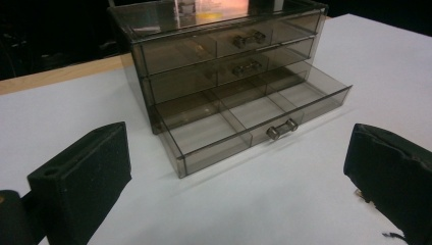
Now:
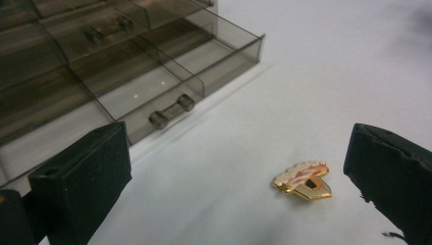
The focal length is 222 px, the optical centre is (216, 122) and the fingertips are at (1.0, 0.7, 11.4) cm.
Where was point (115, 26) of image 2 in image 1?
[250, 66]
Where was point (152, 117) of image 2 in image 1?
[269, 130]
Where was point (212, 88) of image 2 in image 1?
[307, 118]
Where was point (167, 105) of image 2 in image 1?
[279, 124]
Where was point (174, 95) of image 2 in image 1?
[285, 118]
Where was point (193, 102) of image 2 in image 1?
[297, 125]
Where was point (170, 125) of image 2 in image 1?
[276, 139]
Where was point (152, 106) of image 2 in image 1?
[270, 123]
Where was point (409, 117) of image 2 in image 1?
out of view
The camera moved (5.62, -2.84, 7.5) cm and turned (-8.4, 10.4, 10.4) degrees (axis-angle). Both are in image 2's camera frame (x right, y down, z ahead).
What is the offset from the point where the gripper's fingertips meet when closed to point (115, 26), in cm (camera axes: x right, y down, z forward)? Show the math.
Match in image 1: (250, 66)
Lens distortion: small
With the camera's turn undone = (250, 66) rotated by (8.4, -10.4, -10.4) degrees = (196, 29)
Disparity in x = 196 - 115 = 81 px
Pixels from centre = 196 - 216 = -20 px
Depth = (focal length · move right - pixels from centre · move ahead) / disparity = (222 · 5.62 - (-20) · 7.5) / 81 = (1247.64 - (-150)) / 81 = 1397.64 / 81 = 17.3 cm
Right of the camera = (x - centre x) · depth / focal length = (115 - 216) · 17.3 / 222 = -7.9 cm
Down from the camera = (y - centre y) · depth / focal length = (26 - 122) · 17.3 / 222 = -7.5 cm
From the fingertips = (right, down, depth) - fingertips = (-7.9, -7.5, 17.3) - (1.0, 0.7, 11.4) = (-8.9, -8.2, 5.9) cm
If I closed now, would that point be between the fingertips? no
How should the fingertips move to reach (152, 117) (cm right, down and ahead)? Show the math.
Match in image 1: (269, 130)
Lens distortion: small
With the camera's turn undone = (269, 130) rotated by (8.4, -10.4, -10.4) degrees = (226, 92)
Disparity in x = 226 - 152 = 74 px
Pixels from centre = 226 - 216 = 10 px
Depth = (focal length · move right - pixels from centre · move ahead) / disparity = (222 · 5.62 - 10 · 7.5) / 74 = (1247.64 - 75) / 74 = 1172.64 / 74 = 15.8 cm
Right of the camera = (x - centre x) · depth / focal length = (152 - 216) · 15.8 / 222 = -4.6 cm
Down from the camera = (y - centre y) · depth / focal length = (117 - 122) · 15.8 / 222 = -0.4 cm
From the fingertips = (right, down, depth) - fingertips = (-4.6, -0.4, 15.8) - (1.0, 0.7, 11.4) = (-5.6, -1.1, 4.4) cm
If I closed now, would that point be between the fingertips? no
